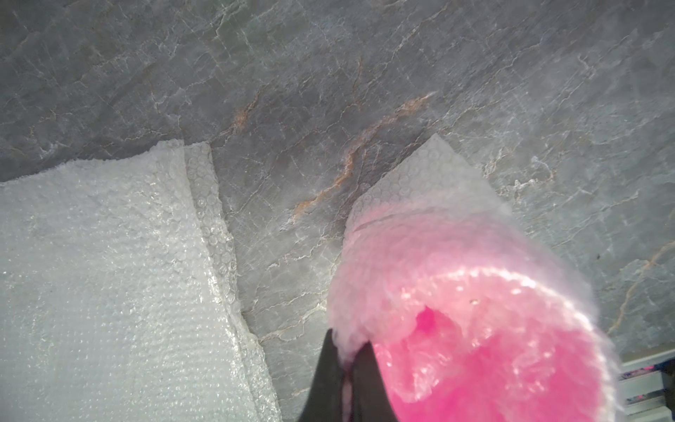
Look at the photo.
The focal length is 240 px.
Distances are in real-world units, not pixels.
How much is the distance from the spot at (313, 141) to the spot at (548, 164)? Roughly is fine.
9in
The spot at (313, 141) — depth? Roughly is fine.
9in
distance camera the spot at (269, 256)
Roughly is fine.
10in
